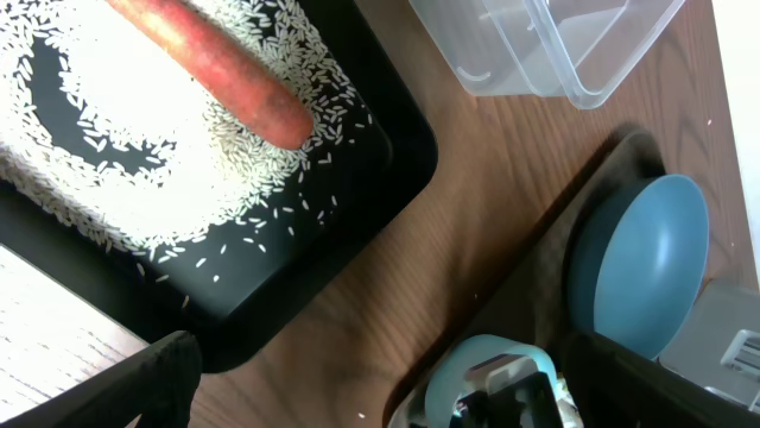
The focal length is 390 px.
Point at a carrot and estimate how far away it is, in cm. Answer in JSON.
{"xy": [207, 52], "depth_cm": 18.1}
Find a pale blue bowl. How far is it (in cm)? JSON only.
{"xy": [639, 250], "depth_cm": 43.1}
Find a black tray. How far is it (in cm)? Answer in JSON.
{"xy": [239, 310], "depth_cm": 23.3}
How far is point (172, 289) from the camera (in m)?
0.216
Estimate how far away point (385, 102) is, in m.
0.240
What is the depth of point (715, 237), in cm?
54.7
